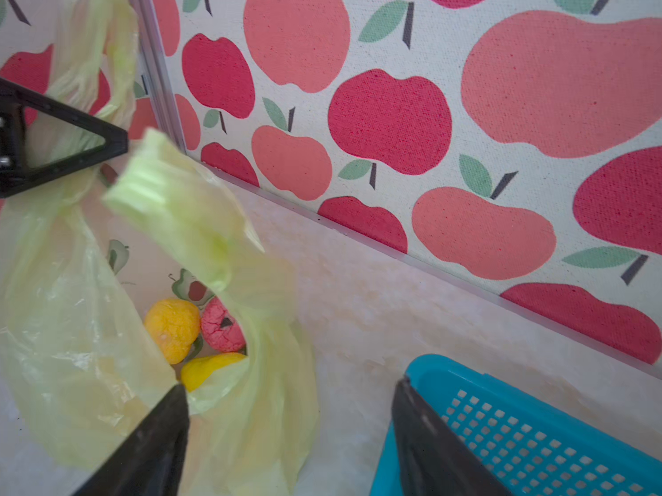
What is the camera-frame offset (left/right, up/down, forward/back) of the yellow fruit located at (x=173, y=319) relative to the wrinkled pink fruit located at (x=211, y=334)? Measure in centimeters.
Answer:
4.5 cm left / 1.4 cm up / 0.4 cm forward.
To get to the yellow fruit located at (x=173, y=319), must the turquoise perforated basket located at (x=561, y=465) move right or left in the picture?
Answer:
Left.
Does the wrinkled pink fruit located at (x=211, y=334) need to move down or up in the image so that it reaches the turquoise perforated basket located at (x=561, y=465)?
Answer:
Down.
